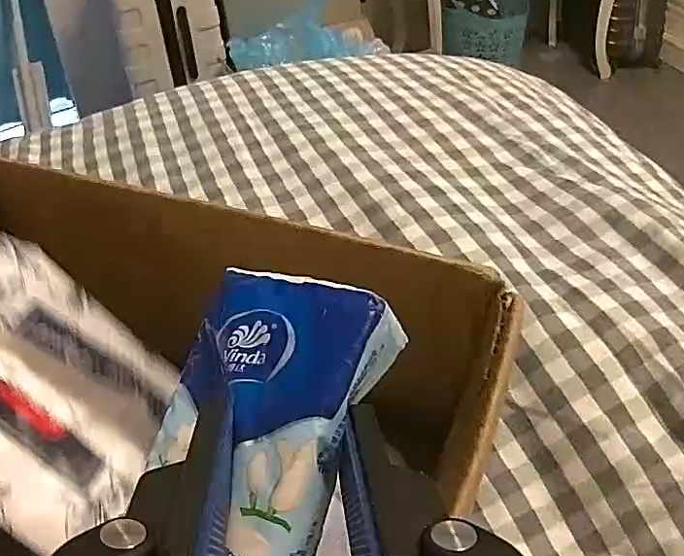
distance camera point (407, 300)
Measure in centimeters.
17.7 cm
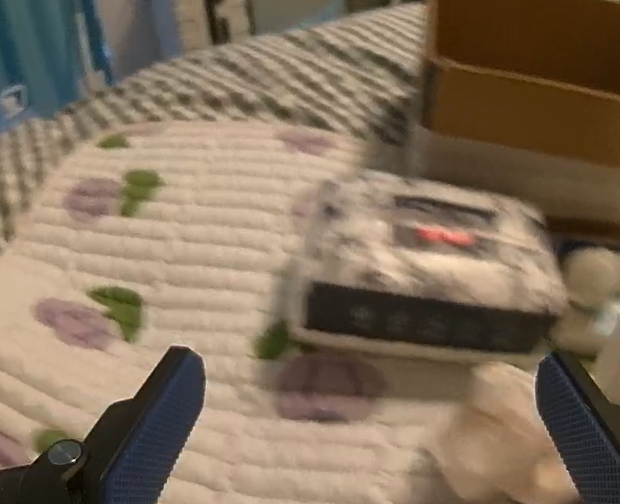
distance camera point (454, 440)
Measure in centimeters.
17.2 cm
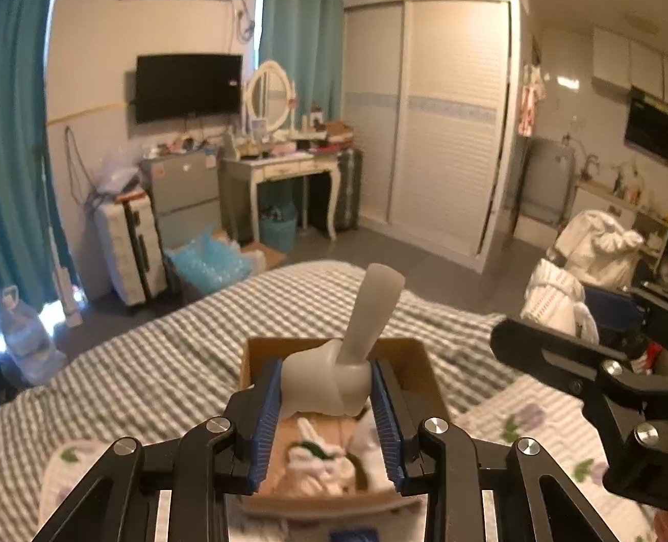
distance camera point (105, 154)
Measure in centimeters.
134.3 cm
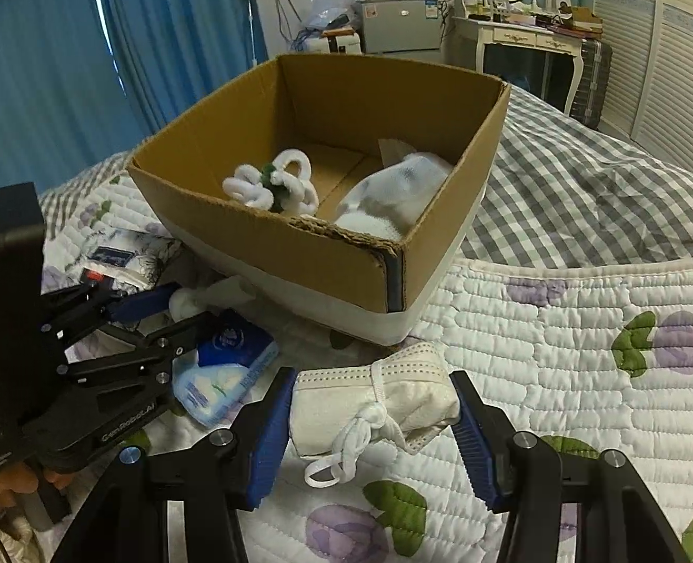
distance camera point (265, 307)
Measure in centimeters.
22.8 cm
